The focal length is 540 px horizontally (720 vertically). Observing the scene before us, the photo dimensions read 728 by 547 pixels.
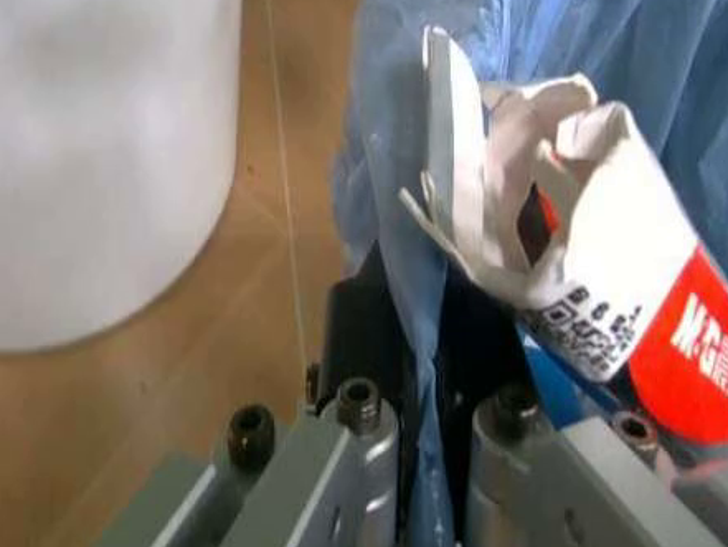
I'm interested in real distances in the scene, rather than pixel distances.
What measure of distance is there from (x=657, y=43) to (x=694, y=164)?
0.043 meters

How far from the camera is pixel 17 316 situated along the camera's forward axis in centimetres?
37.0

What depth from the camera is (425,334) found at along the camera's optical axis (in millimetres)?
102

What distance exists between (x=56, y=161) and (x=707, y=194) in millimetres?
307

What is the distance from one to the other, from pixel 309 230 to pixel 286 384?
120 millimetres

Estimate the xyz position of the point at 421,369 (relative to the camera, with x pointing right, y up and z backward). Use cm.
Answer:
(1.1, -1.4, -10.3)

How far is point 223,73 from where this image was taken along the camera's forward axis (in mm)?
381

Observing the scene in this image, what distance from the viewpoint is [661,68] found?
17.5 centimetres

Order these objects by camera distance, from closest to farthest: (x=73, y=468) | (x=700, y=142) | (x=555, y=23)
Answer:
(x=555, y=23) < (x=700, y=142) < (x=73, y=468)

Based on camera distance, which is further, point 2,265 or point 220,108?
point 220,108

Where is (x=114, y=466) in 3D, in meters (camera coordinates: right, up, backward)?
(-0.185, -0.107, -0.395)

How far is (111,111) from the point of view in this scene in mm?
289

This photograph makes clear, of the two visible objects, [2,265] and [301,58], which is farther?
[301,58]

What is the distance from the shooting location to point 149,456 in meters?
0.403

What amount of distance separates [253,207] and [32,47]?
0.280 metres

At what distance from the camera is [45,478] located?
1.253 ft

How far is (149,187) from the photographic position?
0.356m

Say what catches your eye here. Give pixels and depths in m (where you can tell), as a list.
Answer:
- torn white-and-red carton [614, 281]
- blue bag [697, 52]: 0.175 m
